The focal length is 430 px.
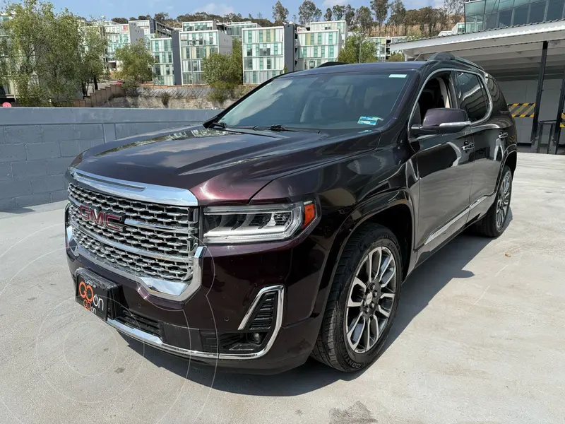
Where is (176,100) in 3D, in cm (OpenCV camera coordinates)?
(-1908, -2010, 7781)

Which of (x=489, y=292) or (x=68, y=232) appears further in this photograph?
(x=489, y=292)

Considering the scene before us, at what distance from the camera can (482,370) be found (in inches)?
98.8

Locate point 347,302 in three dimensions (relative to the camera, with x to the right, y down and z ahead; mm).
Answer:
(331, 462, 2207)

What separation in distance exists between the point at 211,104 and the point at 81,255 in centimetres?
7957

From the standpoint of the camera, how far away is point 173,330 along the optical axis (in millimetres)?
1948

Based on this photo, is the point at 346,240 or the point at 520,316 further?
the point at 520,316

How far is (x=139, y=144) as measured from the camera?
2.59m

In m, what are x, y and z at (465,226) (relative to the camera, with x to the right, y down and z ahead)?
(1.68, 0.13, 3.97)

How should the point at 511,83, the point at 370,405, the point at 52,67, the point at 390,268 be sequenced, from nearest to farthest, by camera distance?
the point at 370,405, the point at 390,268, the point at 511,83, the point at 52,67

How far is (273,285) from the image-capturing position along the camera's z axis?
6.06 ft

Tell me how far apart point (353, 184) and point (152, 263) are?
3.44 ft

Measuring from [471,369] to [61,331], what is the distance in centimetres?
264

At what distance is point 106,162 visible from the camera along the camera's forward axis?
2.26 meters

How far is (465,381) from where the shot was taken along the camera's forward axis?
7.93 feet

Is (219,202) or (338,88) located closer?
(219,202)

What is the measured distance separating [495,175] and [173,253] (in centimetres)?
371

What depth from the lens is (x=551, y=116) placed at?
62.5ft

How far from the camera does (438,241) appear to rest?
3.34 metres

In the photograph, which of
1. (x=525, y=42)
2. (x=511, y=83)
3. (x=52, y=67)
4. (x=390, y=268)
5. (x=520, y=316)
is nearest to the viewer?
(x=390, y=268)

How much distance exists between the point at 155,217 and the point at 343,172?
93cm

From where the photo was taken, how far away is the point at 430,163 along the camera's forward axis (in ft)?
9.60

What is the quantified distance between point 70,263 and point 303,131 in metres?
1.64
